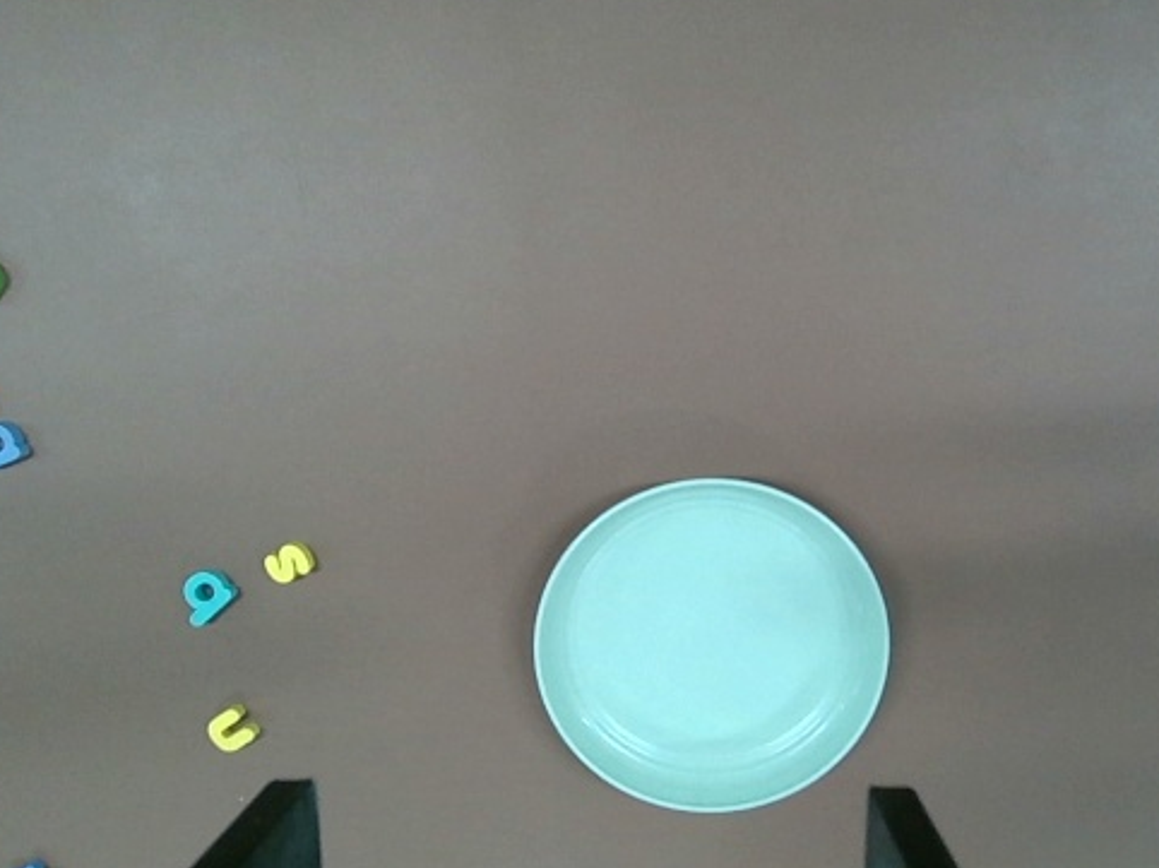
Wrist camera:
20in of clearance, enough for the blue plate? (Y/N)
Y

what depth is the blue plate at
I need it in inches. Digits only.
21.2

